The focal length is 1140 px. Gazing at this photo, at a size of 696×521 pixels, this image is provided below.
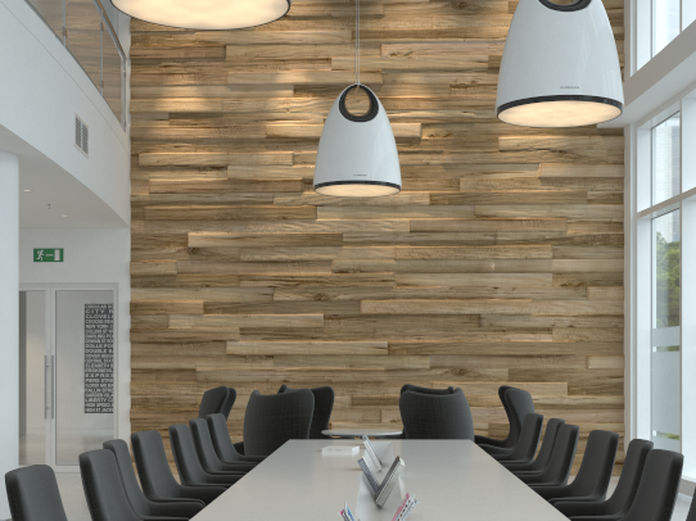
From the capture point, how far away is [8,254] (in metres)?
9.39

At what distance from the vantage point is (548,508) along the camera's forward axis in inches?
187

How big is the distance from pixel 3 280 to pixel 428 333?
6123 mm

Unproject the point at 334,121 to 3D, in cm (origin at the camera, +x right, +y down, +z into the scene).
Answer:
(-13, -134, 1122)

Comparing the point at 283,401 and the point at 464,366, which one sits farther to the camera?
the point at 464,366

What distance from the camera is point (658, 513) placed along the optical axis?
4669 mm

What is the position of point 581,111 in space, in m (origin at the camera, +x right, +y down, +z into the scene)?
(1.59, -1.01, 7.85)

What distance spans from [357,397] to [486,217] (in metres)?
2.74

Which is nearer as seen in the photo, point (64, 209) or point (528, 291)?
point (64, 209)

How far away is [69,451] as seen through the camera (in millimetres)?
14369

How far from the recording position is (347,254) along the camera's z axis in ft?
46.7

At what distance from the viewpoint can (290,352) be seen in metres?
14.1

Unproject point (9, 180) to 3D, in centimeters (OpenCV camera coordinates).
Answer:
(-276, -65, 947)

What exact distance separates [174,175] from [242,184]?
34.2 inches

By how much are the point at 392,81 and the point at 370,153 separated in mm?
3591

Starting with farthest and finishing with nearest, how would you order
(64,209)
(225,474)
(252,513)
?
(64,209) → (225,474) → (252,513)

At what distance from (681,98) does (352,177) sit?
12.8 ft

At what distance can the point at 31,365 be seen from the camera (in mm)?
14503

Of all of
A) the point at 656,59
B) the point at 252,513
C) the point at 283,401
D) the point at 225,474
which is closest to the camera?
the point at 252,513

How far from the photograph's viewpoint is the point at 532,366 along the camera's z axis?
14.0m

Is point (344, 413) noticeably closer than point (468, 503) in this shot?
No

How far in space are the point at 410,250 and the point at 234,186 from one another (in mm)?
2335

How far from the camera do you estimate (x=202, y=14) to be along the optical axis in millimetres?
5797
